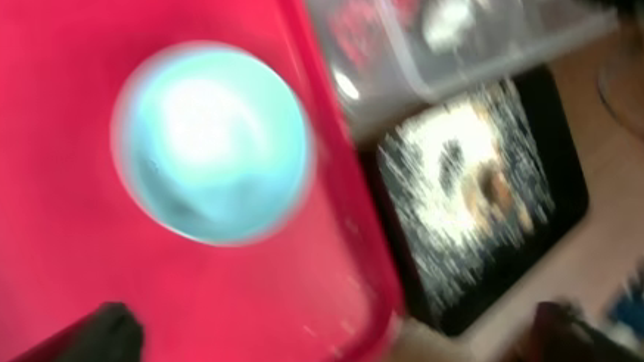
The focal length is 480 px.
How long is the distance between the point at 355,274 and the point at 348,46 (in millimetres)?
184

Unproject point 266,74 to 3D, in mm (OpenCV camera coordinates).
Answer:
(-37, -72, 320)

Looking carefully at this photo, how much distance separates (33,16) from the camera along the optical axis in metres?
0.281

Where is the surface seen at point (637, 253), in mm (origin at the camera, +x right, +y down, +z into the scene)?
(440, 102, 653)

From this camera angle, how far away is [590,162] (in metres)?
0.603

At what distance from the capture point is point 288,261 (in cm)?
36.1

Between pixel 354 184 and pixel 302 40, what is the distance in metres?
0.120

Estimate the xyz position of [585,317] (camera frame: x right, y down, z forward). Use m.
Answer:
(0.319, 0.164, 0.572)

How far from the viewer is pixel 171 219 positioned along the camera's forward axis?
0.308 m

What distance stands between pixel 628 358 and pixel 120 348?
8.4cm

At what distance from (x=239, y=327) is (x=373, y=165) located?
154mm

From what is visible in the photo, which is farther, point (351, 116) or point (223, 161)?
point (351, 116)

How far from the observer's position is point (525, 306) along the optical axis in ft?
1.676

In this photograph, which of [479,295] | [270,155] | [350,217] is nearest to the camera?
[270,155]

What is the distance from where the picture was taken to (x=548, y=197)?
0.543 metres

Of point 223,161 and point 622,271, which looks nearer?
point 223,161

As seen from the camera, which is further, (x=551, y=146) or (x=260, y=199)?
(x=551, y=146)

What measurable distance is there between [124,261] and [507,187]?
38.0cm

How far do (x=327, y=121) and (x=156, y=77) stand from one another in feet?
0.435

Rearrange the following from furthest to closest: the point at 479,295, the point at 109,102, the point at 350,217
the point at 479,295
the point at 350,217
the point at 109,102

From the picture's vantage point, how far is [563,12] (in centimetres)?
50.5

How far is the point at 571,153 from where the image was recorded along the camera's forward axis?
517 millimetres

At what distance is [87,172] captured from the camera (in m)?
0.292
